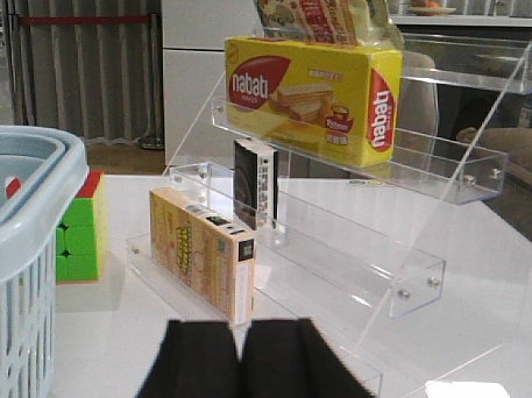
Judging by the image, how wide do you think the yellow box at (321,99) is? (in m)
Probably around 0.093 m.
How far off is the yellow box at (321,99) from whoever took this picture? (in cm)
The camera is 48.1 cm from the yellow box at (321,99).
